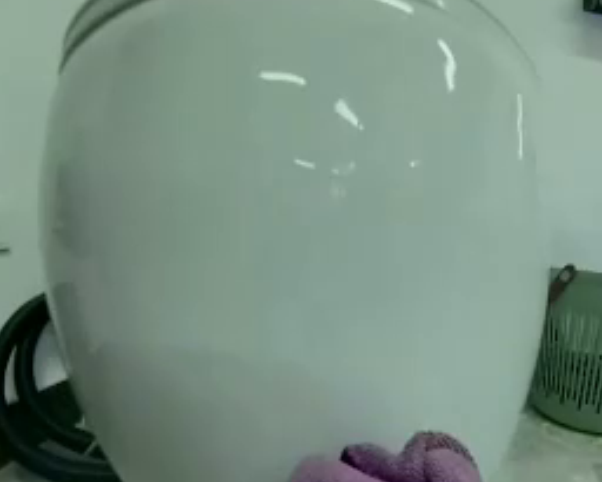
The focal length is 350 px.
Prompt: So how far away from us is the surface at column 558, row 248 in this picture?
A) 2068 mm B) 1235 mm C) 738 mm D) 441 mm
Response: C)

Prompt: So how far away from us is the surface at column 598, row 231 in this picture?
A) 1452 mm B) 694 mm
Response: B)

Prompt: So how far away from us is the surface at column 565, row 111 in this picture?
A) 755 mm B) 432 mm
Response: A)

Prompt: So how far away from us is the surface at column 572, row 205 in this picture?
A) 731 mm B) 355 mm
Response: A)

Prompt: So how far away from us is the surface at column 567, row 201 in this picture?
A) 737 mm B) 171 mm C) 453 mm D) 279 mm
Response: A)

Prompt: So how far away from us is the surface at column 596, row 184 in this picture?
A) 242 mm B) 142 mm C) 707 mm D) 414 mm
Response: C)

